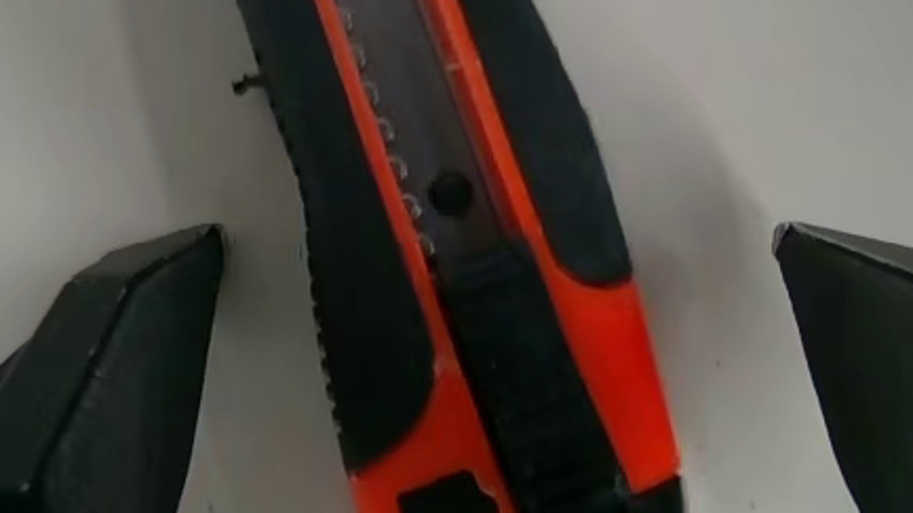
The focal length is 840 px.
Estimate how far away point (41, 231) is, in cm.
9.8
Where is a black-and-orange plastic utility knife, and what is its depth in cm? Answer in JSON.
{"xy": [431, 231], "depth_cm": 9.1}
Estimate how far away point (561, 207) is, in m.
0.09
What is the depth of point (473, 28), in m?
0.10
